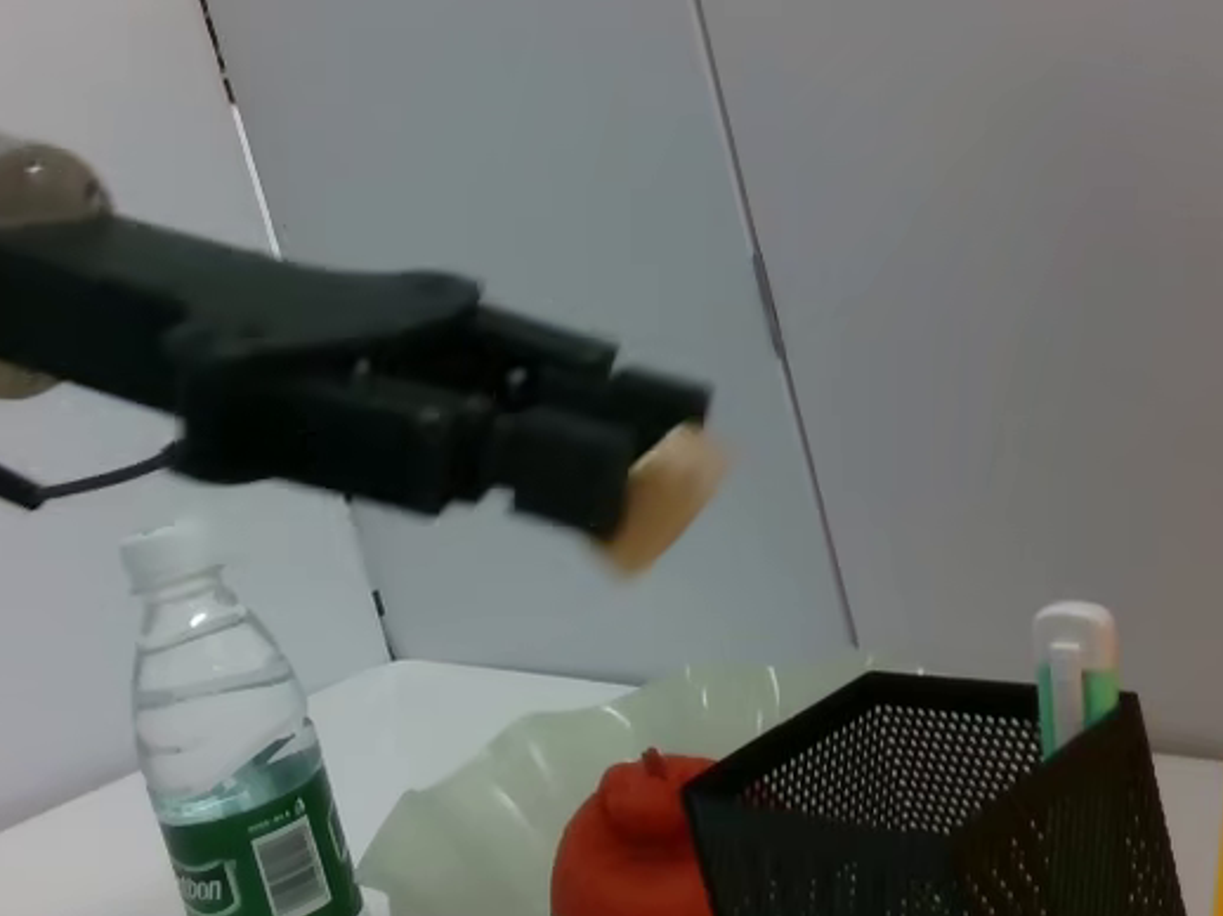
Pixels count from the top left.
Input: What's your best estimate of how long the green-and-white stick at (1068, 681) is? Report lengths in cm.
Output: 2.7
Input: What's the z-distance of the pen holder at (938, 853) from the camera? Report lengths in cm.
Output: 26.7
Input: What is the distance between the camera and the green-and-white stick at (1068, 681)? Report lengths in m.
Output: 0.302
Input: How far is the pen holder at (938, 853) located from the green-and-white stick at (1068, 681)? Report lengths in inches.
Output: 2.3
